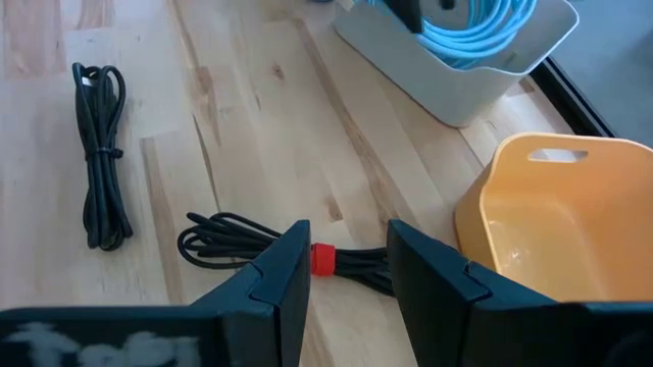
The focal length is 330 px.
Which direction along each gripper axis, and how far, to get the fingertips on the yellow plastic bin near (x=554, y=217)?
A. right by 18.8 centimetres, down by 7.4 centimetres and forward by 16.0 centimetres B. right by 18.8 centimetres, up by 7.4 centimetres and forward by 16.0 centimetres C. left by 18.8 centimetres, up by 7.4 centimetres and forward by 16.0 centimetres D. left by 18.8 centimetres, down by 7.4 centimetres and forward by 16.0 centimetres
A.
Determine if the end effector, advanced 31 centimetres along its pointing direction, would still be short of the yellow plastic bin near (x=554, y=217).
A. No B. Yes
A.
